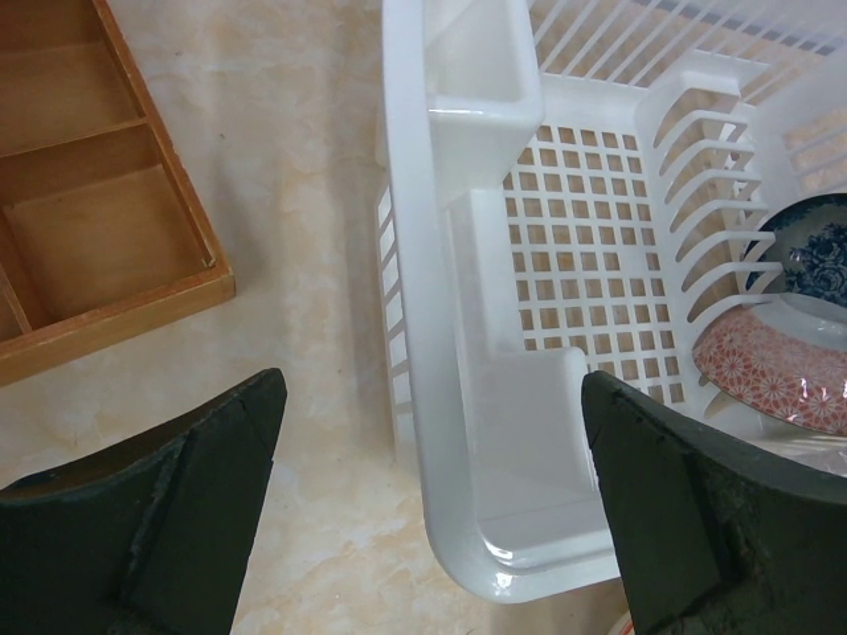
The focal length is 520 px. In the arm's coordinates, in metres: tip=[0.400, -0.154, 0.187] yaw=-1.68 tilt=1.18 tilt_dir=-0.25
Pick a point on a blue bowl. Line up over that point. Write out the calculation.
Blue bowl: at (810, 248)
Going straight down, the gripper lands at: (413, 394)
Error right in the image ≈ 0.276 m
Error up in the image ≈ 0.113 m
Image right, in the arm's axes = (cos(yaw), sin(yaw)) = (cos(-1.68), sin(-1.68)) = (-0.109, -0.994)
Image up, in the arm's axes = (-sin(yaw), cos(yaw)) = (0.994, -0.109)
Move = error right × image right + error up × image up = 0.276 × (-0.109, -0.994) + 0.113 × (0.994, -0.109) = (0.082, -0.287) m
Target = tip + move = (0.400, -0.154) + (0.082, -0.287) = (0.482, -0.441) m
Length of the move = √(0.082² + (-0.287)²) = 0.298 m
Lined up before the move (within 0.02 m)? 0.298 ≥ 0.02, so no
